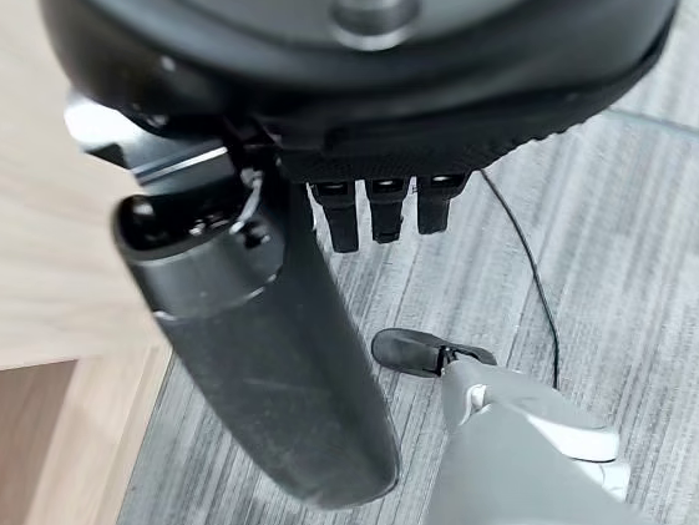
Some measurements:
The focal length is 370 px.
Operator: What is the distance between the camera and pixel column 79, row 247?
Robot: 36 cm.
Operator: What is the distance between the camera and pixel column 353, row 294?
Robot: 60 cm.
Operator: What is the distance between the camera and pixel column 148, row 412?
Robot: 59 cm.
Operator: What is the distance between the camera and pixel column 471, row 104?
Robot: 5 cm.
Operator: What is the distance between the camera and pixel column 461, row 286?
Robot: 59 cm.
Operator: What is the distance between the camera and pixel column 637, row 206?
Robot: 58 cm.
